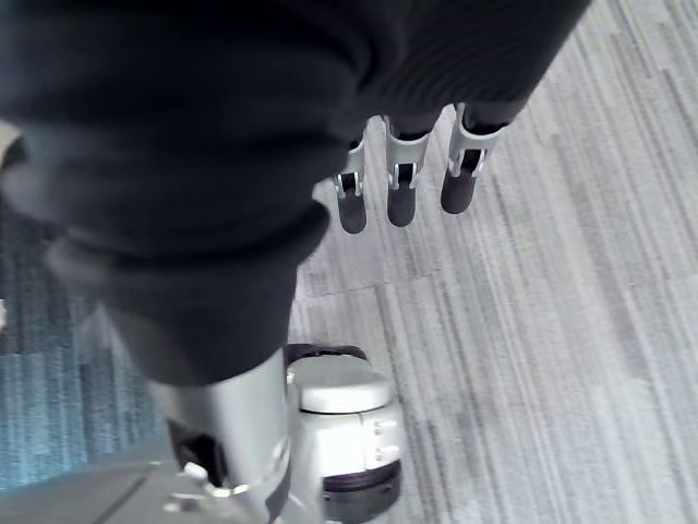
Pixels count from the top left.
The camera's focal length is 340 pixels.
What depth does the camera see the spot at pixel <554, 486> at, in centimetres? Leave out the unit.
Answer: 53.9
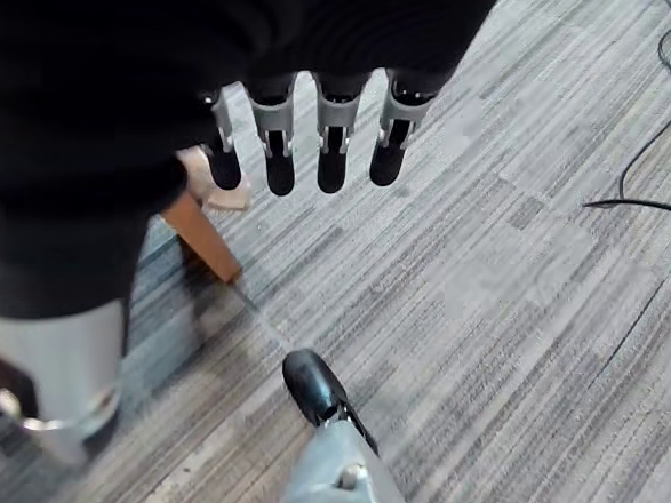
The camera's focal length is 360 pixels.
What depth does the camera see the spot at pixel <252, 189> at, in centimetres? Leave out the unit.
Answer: 76.1
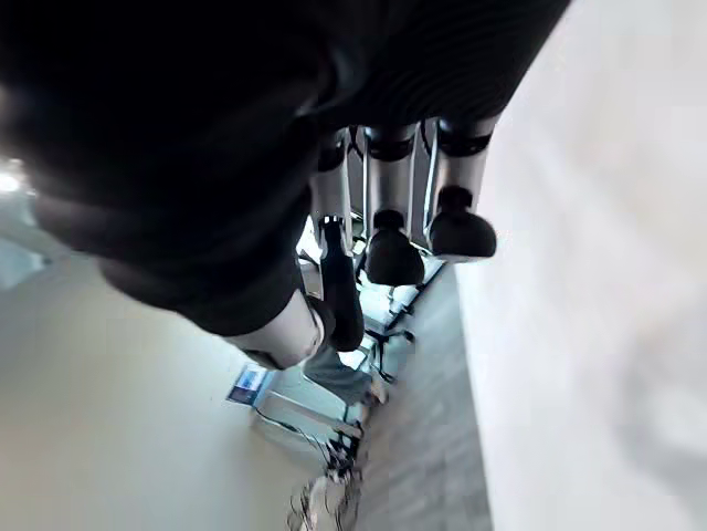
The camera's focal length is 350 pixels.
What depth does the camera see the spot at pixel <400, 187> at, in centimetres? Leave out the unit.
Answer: 15.6
